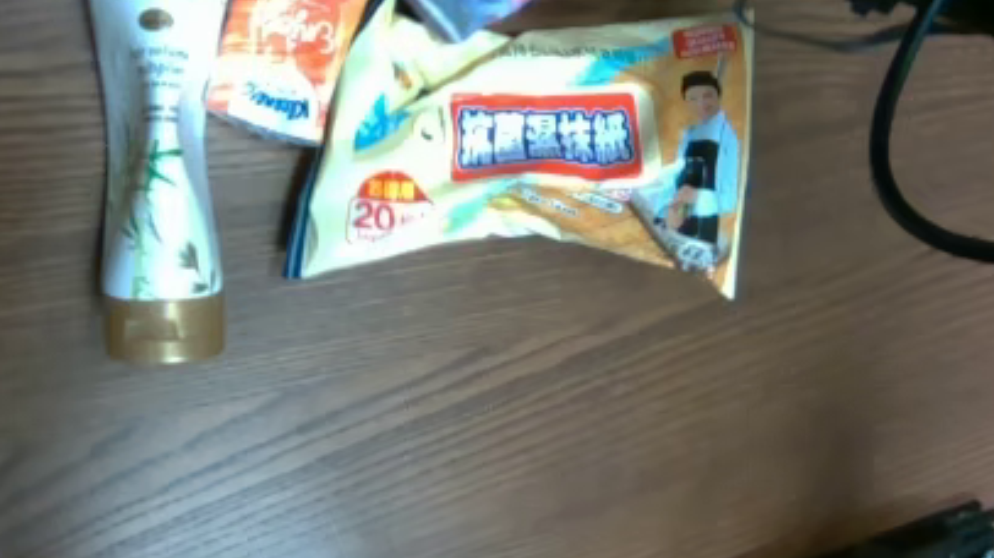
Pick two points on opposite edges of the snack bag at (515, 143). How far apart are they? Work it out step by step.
Physical size ≈ 18.5 cm
Edges: (330, 135), (745, 153)
Size in pixels = sqrt((745 - 330)^2 + (153 - 135)^2) = 415 px
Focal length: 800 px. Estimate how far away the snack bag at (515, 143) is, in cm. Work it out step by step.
Depth = focal length * physical size / size in pixels = 800 * 18.5 / 415 = 35.7 cm
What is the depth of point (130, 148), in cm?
30.6
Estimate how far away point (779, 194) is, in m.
0.454
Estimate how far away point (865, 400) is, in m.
0.519
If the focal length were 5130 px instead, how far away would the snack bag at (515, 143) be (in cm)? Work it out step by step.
Depth = focal length * physical size / size in pixels = 5130 * 18.5 / 415 = 228.7 cm
